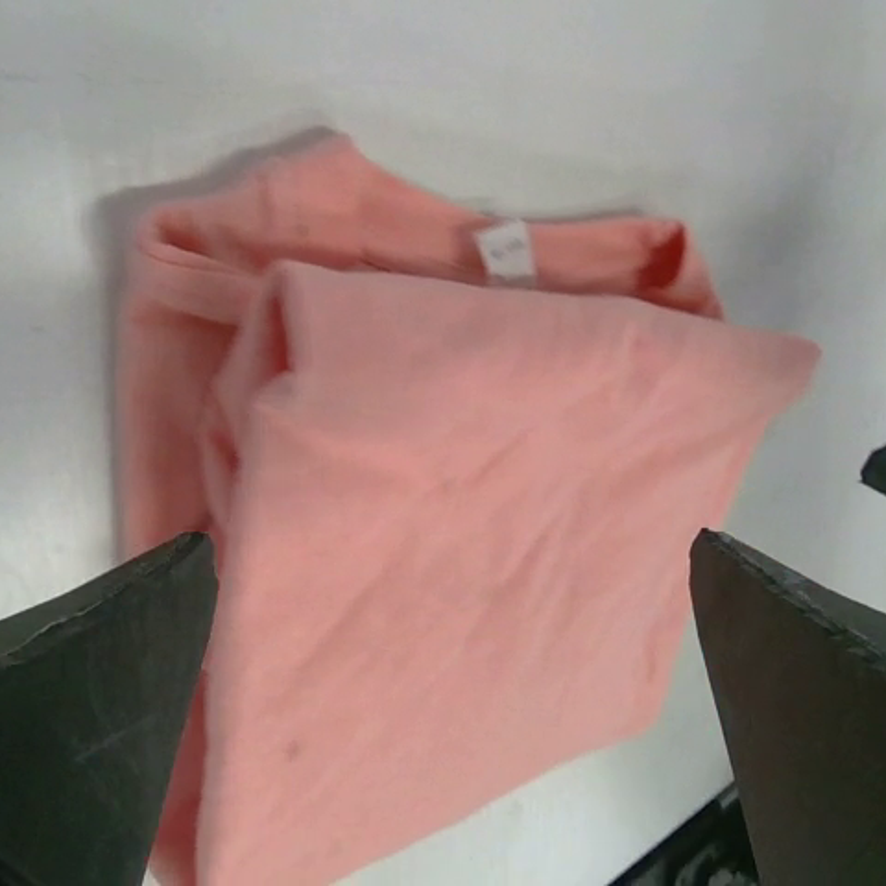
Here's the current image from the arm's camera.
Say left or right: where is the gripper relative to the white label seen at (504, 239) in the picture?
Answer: Left.
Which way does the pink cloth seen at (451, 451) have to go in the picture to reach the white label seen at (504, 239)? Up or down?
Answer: Up.
